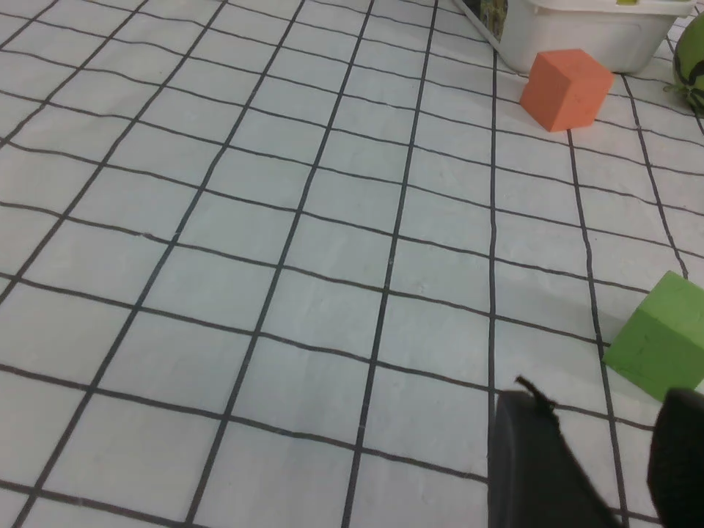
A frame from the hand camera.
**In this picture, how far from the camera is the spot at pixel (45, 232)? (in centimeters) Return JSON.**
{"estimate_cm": 27.6}

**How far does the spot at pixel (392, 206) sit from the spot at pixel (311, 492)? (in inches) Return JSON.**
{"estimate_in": 6.5}

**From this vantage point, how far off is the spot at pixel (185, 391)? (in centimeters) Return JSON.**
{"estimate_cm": 23.2}

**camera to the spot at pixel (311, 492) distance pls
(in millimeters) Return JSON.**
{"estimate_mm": 213}

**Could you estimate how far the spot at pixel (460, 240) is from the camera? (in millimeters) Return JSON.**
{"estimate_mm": 327}

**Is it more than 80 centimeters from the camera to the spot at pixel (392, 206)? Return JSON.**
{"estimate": false}

